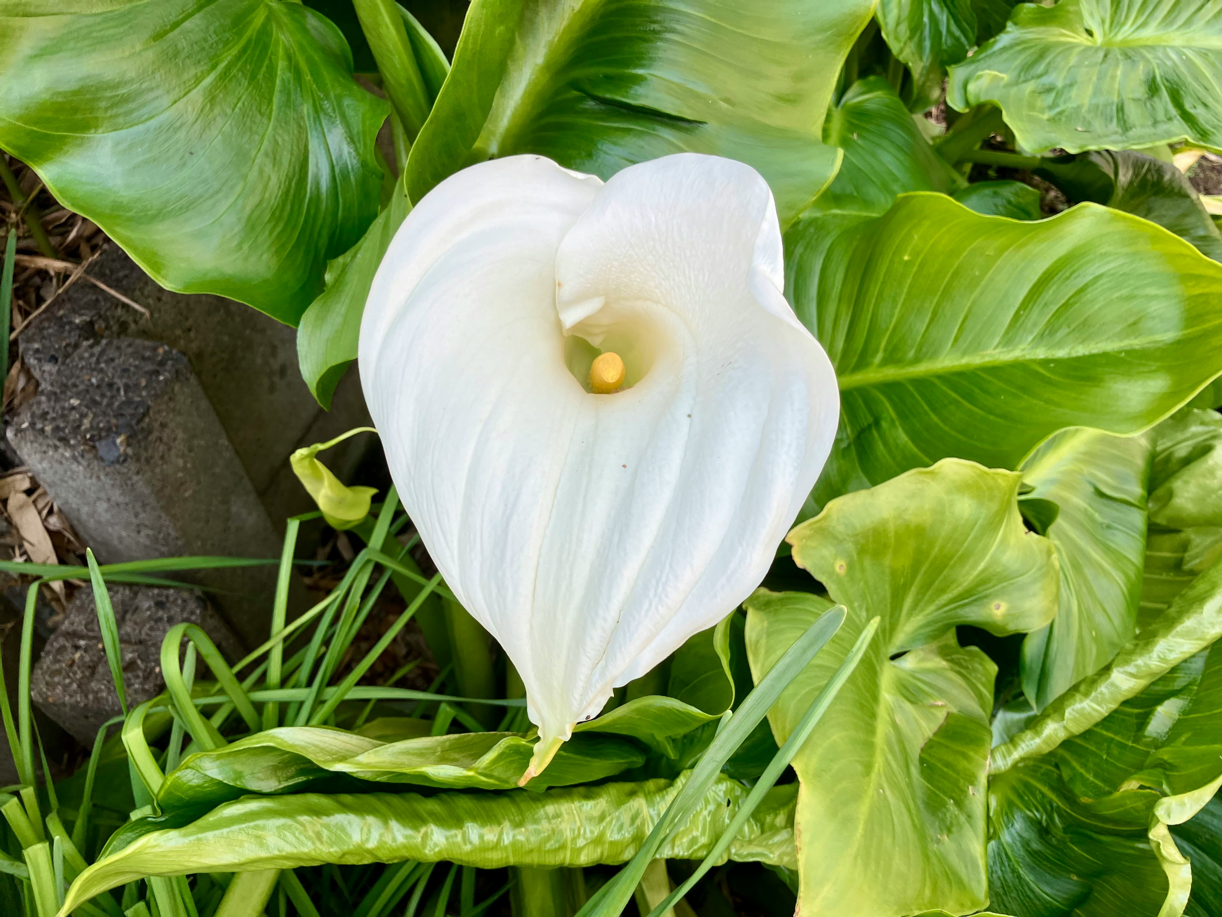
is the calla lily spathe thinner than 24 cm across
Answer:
yes
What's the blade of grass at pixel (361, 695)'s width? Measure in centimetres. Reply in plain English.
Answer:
It's about 0.5 cm across.
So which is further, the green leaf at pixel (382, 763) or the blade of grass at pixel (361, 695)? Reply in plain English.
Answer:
The farther one is the blade of grass.
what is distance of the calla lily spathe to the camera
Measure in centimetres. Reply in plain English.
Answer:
26.4 cm from the camera.
